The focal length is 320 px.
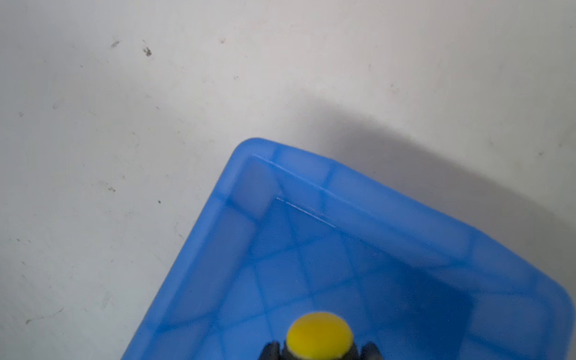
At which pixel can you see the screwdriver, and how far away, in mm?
(318, 334), 83 mm

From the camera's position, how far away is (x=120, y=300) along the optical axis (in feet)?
0.591

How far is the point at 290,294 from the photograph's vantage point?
0.542 feet

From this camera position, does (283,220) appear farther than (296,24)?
No

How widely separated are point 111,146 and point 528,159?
248 millimetres

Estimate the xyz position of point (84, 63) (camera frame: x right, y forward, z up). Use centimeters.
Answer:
(-13.3, 22.4, 7.2)

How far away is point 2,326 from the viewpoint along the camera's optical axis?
185 mm

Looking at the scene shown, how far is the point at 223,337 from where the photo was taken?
16.5 centimetres

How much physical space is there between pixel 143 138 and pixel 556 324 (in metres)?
0.218

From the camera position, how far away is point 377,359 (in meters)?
0.078

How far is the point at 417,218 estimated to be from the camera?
0.113 metres

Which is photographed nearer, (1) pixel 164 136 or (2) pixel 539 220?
(2) pixel 539 220

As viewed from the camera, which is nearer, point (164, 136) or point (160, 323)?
point (160, 323)

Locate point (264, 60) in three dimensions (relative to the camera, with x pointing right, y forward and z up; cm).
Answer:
(-1.4, 20.8, 7.2)

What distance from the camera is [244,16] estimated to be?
0.717ft

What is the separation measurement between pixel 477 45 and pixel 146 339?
0.229m

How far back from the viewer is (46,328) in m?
0.182
